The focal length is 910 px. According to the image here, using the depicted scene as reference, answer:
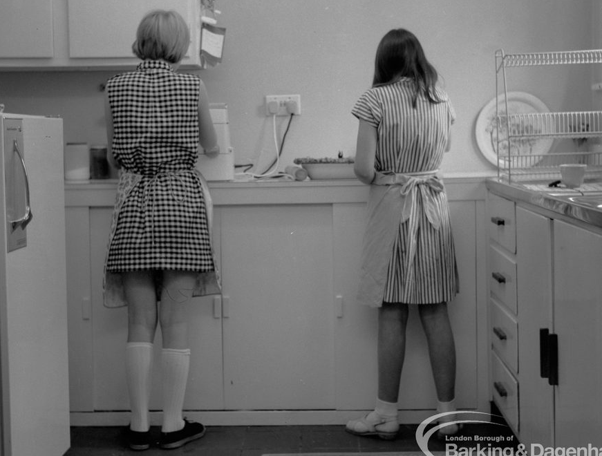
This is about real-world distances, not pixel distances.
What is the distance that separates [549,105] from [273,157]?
1.12m

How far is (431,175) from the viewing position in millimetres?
2965

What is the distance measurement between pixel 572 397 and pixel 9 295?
1408mm

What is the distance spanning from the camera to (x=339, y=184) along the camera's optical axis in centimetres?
315

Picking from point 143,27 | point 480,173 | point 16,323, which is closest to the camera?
point 16,323

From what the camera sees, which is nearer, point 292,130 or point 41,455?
point 41,455

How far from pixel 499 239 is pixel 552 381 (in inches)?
31.4

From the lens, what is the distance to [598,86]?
344cm

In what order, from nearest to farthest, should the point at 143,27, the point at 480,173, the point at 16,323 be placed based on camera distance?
the point at 16,323
the point at 143,27
the point at 480,173

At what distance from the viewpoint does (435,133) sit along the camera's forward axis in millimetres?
2927

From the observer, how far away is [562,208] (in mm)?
2083

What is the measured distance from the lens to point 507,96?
3.61m

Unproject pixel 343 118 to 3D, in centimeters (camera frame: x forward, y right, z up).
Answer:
(364, 17, 44)

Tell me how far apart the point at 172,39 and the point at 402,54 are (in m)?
0.73

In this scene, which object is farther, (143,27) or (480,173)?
(480,173)

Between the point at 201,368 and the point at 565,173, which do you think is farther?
the point at 201,368

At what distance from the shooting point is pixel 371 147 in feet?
9.58

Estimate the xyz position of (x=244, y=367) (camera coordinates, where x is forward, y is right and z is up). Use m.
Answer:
(3.21, -0.20, -0.50)

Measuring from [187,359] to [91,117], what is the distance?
121cm

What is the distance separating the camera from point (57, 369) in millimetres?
2698

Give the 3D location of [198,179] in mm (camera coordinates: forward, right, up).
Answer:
(2936, -334, 156)

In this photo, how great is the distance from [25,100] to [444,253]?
184 centimetres

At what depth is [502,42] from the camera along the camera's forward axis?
11.8ft
